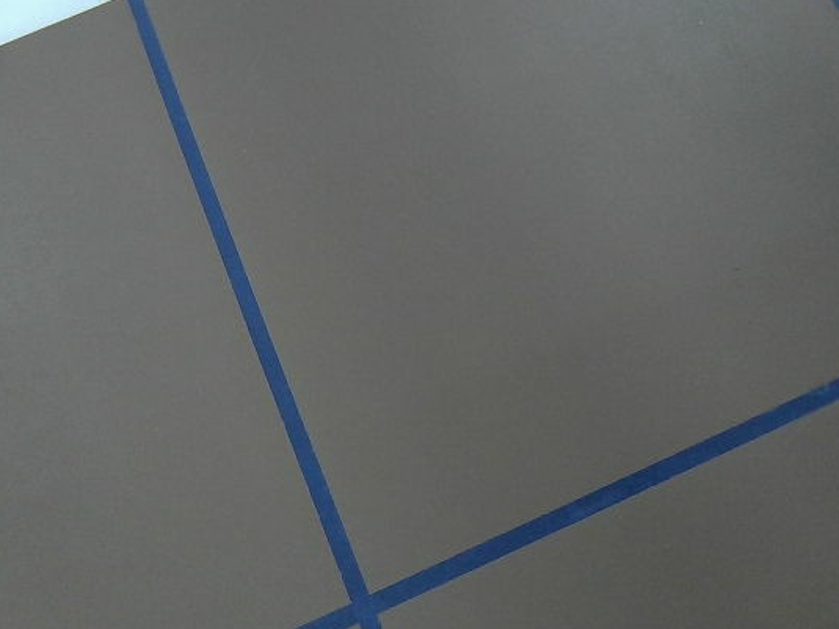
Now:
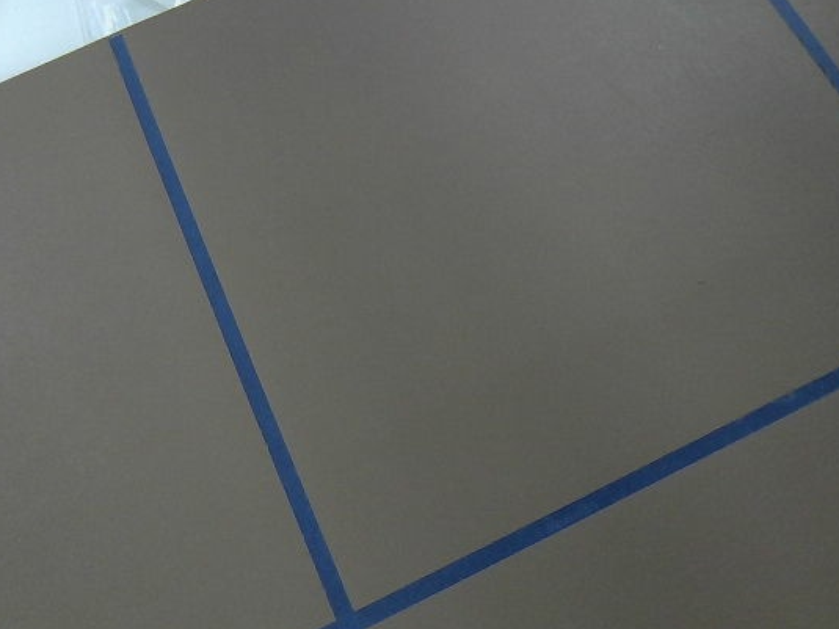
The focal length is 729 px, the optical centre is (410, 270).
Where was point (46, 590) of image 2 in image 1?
[54, 563]
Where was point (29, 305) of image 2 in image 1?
[40, 271]
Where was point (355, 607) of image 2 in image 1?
[370, 590]
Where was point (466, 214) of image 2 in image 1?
[494, 190]
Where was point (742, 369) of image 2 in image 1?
[776, 359]
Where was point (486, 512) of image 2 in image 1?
[508, 497]
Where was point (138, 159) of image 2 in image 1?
[156, 123]
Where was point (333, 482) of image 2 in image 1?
[351, 462]
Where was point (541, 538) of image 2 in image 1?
[564, 526]
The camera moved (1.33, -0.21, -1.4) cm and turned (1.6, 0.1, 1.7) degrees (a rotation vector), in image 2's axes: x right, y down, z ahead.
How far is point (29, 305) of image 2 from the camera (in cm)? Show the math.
Same point in image 1: (40, 271)
Lens distortion: small
With the camera's turn undone = (40, 271) rotated by (-1.6, -0.1, -1.7) degrees = (39, 302)
Shift in x = 39 − 29 = 10 px
Pixels from centre = 39 − 410 = -371 px
Depth = (focal length × move right − pixels from centre × move ahead) / shift = (729 × 1.33 − (-371) × (-1.4)) / 10 = (969.57 − 519.4) / 10 = 450.17 / 10 = 45.0 cm
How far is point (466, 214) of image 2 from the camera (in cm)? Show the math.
Same point in image 1: (494, 190)
Lens distortion: small
With the camera's turn undone = (494, 190) rotated by (-1.6, -0.1, -1.7) degrees = (490, 208)
Shift in x = 490 − 466 = 24 px
Pixels from centre = 490 − 410 = 80 px
Depth = (focal length × move right − pixels from centre × move ahead) / shift = (729 × 1.33 − 80 × (-1.4)) / 24 = (969.57 − (-112)) / 24 = 1081.57 / 24 = 45.1 cm
